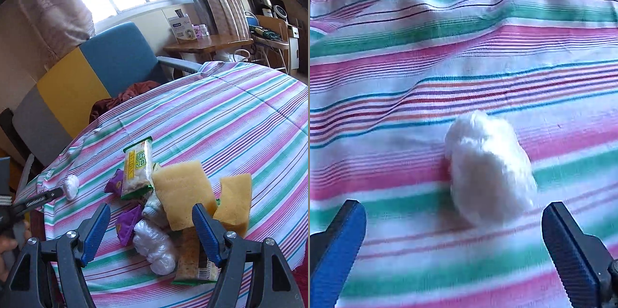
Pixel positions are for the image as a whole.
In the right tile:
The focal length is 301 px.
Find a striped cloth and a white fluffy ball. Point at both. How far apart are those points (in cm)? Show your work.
Striped cloth: at (406, 95), depth ~ 20.6 cm
White fluffy ball: at (489, 173), depth ~ 15.1 cm
Offset in the image plane ~ 6.8 cm
Depth offset = 20.6 - 15.1 = 5.5 cm
Total distance = sqrt(offset in the image plane**2 + depth offset**2) = sqrt(6.8**2 + 5.5**2) = 8.7 cm
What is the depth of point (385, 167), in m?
0.182
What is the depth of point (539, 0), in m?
0.237
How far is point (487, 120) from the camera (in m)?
0.169
